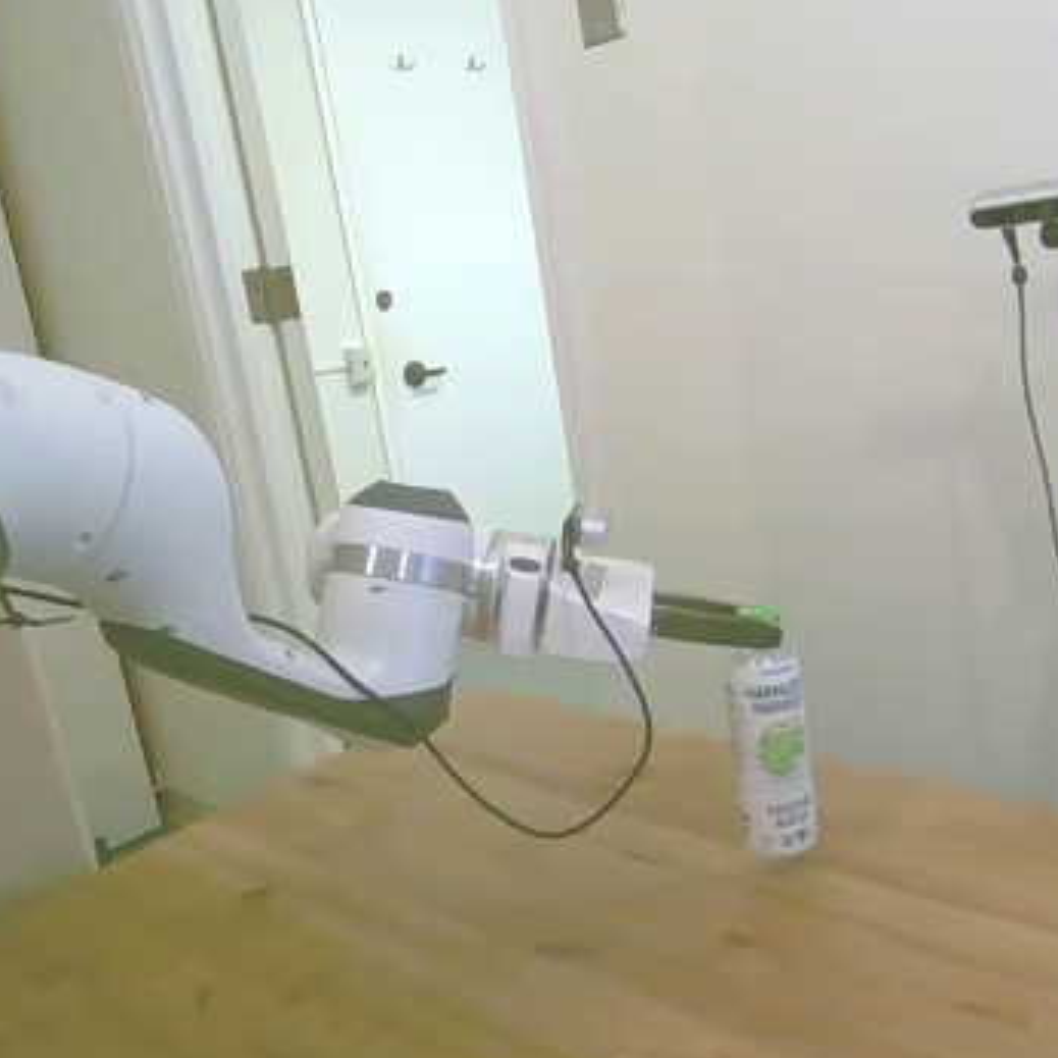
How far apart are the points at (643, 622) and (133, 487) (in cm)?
34.9
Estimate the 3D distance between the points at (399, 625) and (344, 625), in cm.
3.7
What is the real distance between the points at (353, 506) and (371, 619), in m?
0.080
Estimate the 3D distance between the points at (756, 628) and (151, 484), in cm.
45.3
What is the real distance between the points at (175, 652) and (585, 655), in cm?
27.5
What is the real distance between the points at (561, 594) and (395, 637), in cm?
11.6
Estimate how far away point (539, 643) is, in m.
0.846
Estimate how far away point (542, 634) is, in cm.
84.1
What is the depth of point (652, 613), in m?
0.886
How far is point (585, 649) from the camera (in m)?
0.829
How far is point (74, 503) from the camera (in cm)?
57.8
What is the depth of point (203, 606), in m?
0.654
